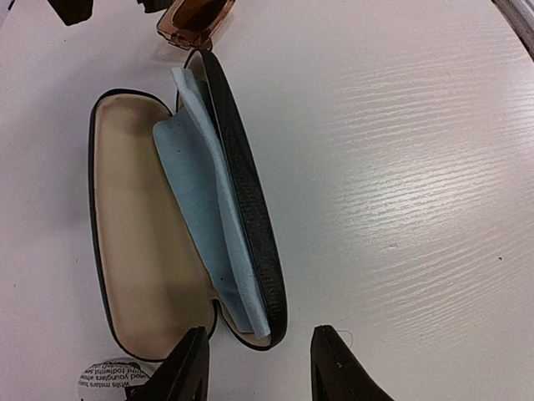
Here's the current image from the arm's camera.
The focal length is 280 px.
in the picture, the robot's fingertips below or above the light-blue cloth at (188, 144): below
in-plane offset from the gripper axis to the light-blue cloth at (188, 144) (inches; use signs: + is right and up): [-1.7, 1.8]
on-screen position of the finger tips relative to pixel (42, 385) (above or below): above
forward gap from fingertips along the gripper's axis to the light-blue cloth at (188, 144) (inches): 3.9
